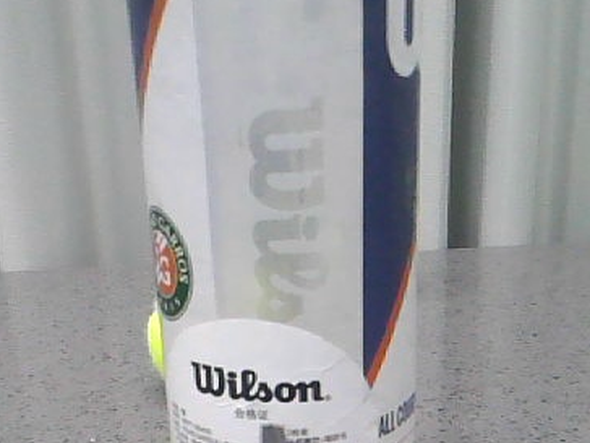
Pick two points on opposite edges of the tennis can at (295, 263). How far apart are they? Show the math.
Real span ≈ 6.8 cm
Edges: (154, 263), (414, 263)
Span in pixels = 414 - 154 = 260 px
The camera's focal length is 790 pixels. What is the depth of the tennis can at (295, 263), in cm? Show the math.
Depth = focal length · real span / span in pixels = 790 · 6.8 / 260 = 20.7 cm
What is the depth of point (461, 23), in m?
0.627
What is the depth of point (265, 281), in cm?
19.4
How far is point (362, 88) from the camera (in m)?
0.182
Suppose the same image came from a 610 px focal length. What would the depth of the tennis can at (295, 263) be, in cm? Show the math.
Depth = focal length · real span / span in pixels = 610 · 6.8 / 260 = 16.0 cm
